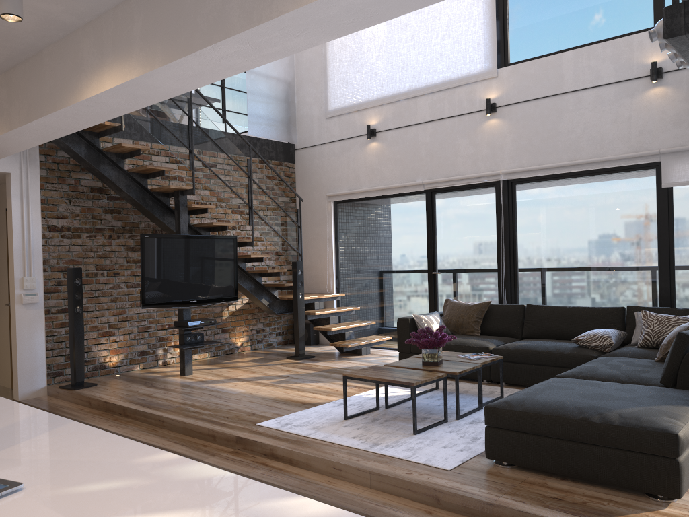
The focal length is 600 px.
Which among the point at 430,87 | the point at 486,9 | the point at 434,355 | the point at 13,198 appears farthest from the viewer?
the point at 430,87

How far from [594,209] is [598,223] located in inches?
6.3

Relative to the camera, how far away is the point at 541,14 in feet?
21.1

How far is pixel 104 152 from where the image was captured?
6065 mm

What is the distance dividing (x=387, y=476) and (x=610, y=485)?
1134 millimetres

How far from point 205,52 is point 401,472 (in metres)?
2.44

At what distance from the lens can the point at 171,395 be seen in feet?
18.0

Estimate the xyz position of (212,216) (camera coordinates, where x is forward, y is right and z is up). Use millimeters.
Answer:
(7728, -1704, 664)

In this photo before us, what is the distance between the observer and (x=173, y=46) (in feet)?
9.91

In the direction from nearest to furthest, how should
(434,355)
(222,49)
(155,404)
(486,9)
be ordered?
(222,49) < (434,355) < (155,404) < (486,9)

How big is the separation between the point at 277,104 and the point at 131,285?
3.40 meters

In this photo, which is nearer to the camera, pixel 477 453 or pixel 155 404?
pixel 477 453

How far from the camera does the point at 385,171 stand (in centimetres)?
778

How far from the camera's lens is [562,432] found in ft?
10.1

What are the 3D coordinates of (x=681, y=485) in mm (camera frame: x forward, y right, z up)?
(2762, 1562, -1009)

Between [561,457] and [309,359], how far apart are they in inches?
175

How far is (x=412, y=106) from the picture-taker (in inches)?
295

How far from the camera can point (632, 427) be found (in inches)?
114

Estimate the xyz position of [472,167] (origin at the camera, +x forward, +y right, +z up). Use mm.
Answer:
(6961, 1495, 1171)

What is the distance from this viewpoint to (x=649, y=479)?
284 centimetres

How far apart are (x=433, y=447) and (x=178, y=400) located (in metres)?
2.53

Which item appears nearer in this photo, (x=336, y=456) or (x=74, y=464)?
(x=74, y=464)

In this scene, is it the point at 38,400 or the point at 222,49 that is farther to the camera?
the point at 38,400
